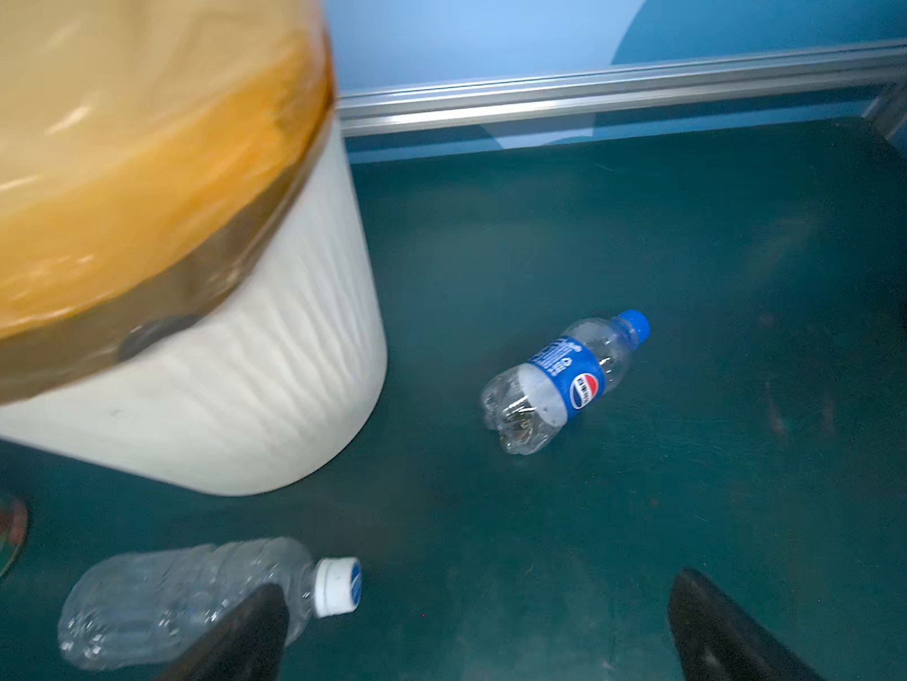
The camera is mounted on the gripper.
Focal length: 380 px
Operator: Distance of the white cap at (335, 587) from the lens?
Robot: 23.0cm
Operator: So if I just push forward from here, do I pass within 4cm of the blue-labelled bottle at (569, 379)? Yes or no?
Robot: no
Operator: The gripper must shift which way to line up with the white cap at (335, 587), left or right?
Robot: left
Operator: Would the hand remain short of the blue-labelled bottle at (569, 379) following a 30cm forward move along its axis? Yes or no?
Robot: no
